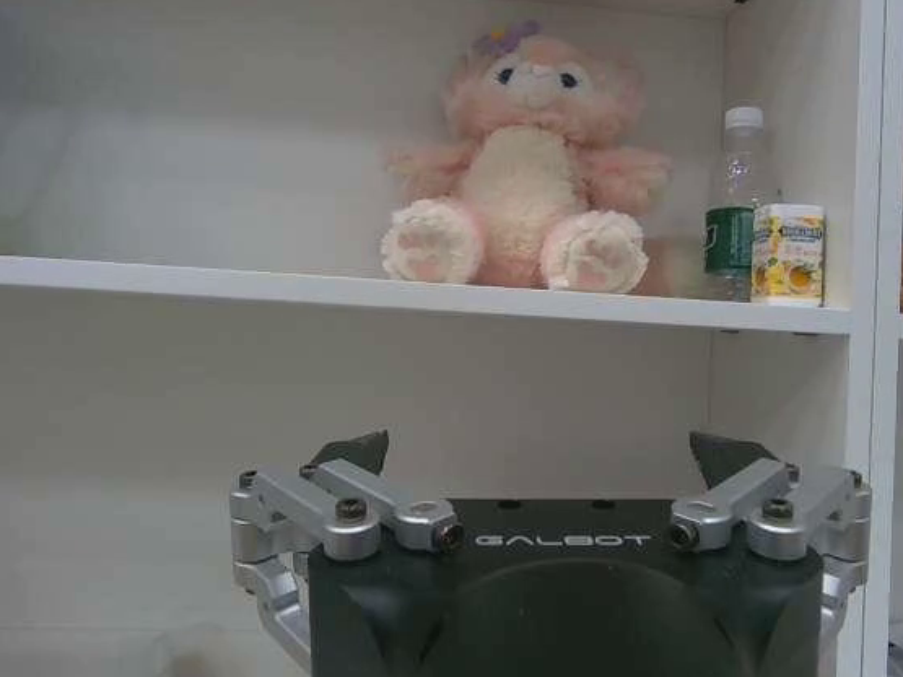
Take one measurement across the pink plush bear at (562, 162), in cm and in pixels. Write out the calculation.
Physical span ≈ 23.5 cm
Opposite edges: (398, 153), (667, 169)
Span in the image = √((667 − 398)² + (169 − 153)²) = 269 px
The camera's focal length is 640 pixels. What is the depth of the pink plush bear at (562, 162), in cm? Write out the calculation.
Distance from the camera = focal length × physical span ÷ span in the image = 640 × 23.5 ÷ 269 = 55.9 cm
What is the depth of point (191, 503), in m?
0.63
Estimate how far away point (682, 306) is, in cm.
43.8
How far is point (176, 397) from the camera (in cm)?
63.1
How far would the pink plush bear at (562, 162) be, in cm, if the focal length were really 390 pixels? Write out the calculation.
Distance from the camera = focal length × physical span ÷ span in the image = 390 × 23.5 ÷ 269 = 34.1 cm
